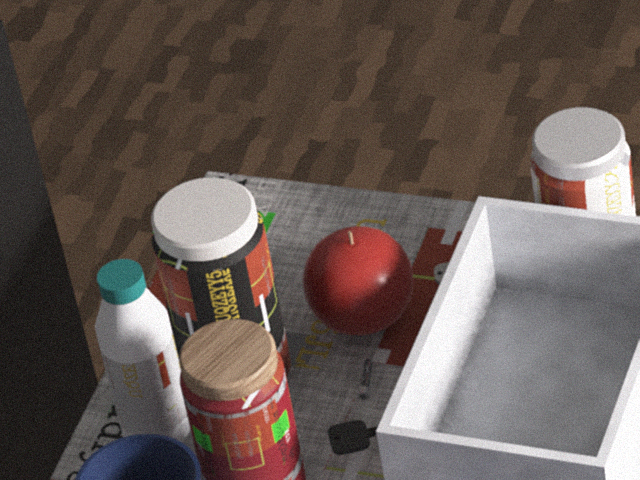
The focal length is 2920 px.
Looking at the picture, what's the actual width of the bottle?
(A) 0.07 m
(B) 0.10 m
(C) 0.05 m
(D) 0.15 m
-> (C) 0.05 m
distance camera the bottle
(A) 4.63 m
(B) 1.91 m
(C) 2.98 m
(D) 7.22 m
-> (B) 1.91 m
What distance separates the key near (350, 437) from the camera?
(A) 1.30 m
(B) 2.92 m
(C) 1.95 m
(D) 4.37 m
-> (C) 1.95 m
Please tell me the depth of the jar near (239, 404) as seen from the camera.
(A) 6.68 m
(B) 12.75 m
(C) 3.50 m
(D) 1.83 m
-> (D) 1.83 m
